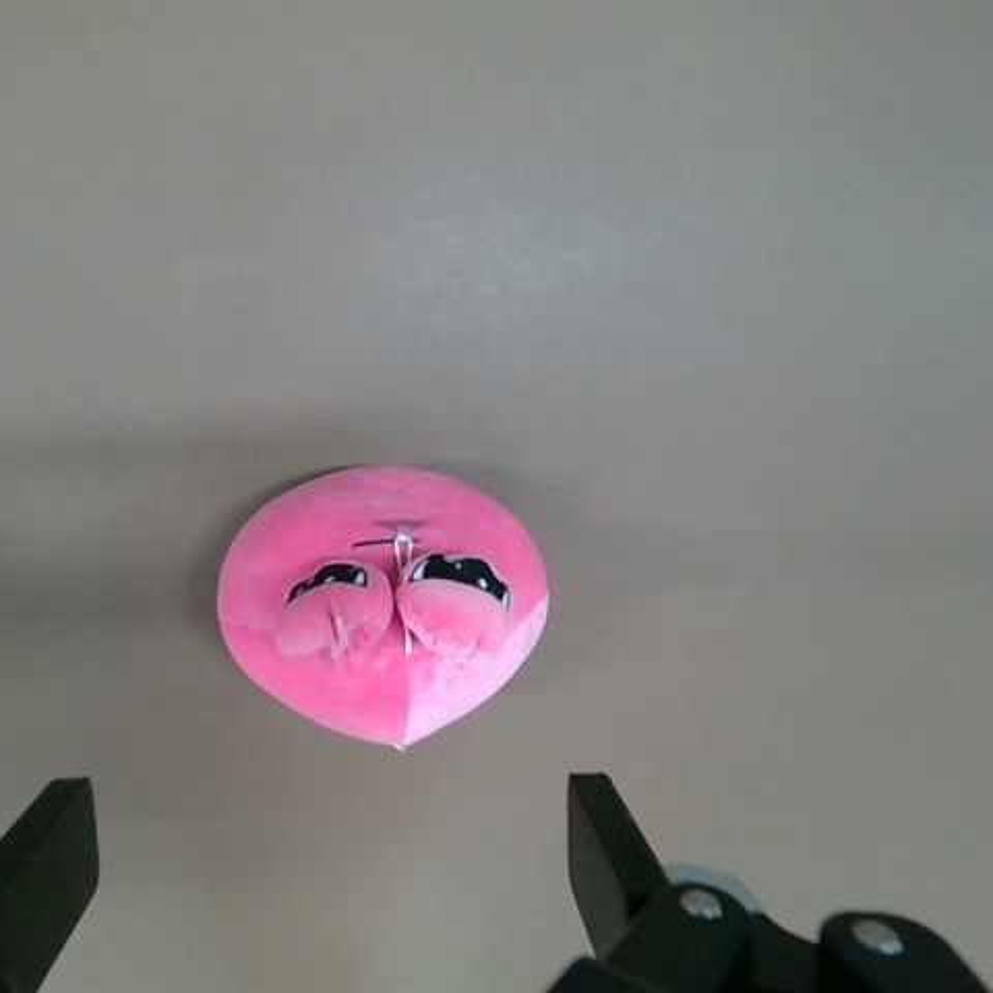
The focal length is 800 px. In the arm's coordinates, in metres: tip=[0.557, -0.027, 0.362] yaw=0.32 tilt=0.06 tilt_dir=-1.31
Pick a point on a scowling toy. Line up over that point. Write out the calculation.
Scowling toy: pixel (385, 605)
Where the gripper would land: (361, 527)
Gap right in the picture ≈ 0.011 m
Gap up in the picture ≈ -0.024 m
Picture right, in the arm's axes = (cos(yaw), sin(yaw)) = (cos(0.32), sin(0.32)) = (0.949, 0.315)
Picture up, in the arm's axes = (-sin(yaw), cos(yaw)) = (-0.315, 0.949)
Move = gap right × picture right + gap up × picture up = 0.011 × (0.949, 0.315) + (-0.024) × (-0.315, 0.949) = (0.018, -0.019) m
Goal = tip + move = (0.557, -0.027) + (0.018, -0.019) = (0.575, -0.046) m
Distance to move = √(0.018² + (-0.019)²) = 0.026 m
Lined up already (within 0.02 m)? 0.026 ≥ 0.02, so no
